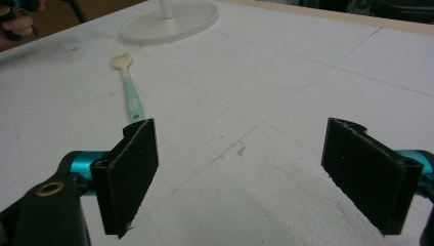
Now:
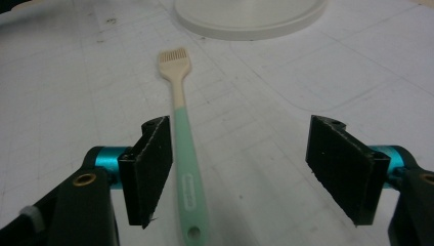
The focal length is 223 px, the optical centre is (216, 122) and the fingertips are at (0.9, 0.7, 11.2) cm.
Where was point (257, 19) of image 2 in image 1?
[174, 29]
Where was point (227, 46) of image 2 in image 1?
[156, 48]
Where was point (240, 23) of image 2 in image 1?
[163, 33]
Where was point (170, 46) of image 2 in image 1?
[118, 54]
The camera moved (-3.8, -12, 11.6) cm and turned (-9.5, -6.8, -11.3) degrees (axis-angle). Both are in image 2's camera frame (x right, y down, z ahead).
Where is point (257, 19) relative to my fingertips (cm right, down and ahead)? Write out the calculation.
In image 1: (174, 29)
Lens distortion: small
Without the rotation = (174, 29) rotated by (9.5, 6.8, 11.3) degrees = (223, -21)
Shift in y = -21 - 19 = -40 px
Pixels from centre = -21 - 122 = -143 px
Depth = (focal length * move down - pixels from centre * move ahead) / shift = (223 * (-12) - (-143) * 11.6) / (-40) = (-2676 - (-1658.8)) / (-40) = -1017.2 / (-40) = 25.4 cm
Right of the camera = (x - centre x) * depth / focal length = (257 - 216) * 25.4 / 223 = 4.7 cm
Down from the camera = (y - centre y) * depth / focal length = (19 - 122) * 25.4 / 223 = -11.7 cm
Offset = (right, down, depth) - fingertips = (4.7, -11.7, 25.4) - (0.9, 0.7, 11.2) = (3.8, -12.4, 14.2) cm
Would the fingertips close on that exact spot? no
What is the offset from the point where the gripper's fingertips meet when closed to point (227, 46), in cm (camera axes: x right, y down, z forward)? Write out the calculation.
In image 1: (156, 48)
Lens distortion: small
Without the rotation = (156, 48) rotated by (9.5, 6.8, 11.3) degrees = (200, -2)
Shift in y = -2 - 46 = -48 px
Pixels from centre = -2 - 122 = -124 px
Depth = (focal length * move down - pixels from centre * move ahead) / shift = (223 * (-12) - (-124) * 11.6) / (-48) = (-2676 - (-1438.4)) / (-48) = -1237.6 / (-48) = 25.8 cm
Right of the camera = (x - centre x) * depth / focal length = (227 - 216) * 25.8 / 223 = 1.3 cm
Down from the camera = (y - centre y) * depth / focal length = (46 - 122) * 25.8 / 223 = -8.8 cm
Offset = (right, down, depth) - fingertips = (1.3, -8.8, 25.8) - (0.9, 0.7, 11.2) = (0.4, -9.5, 14.6) cm
Would the fingertips close on that exact spot? no
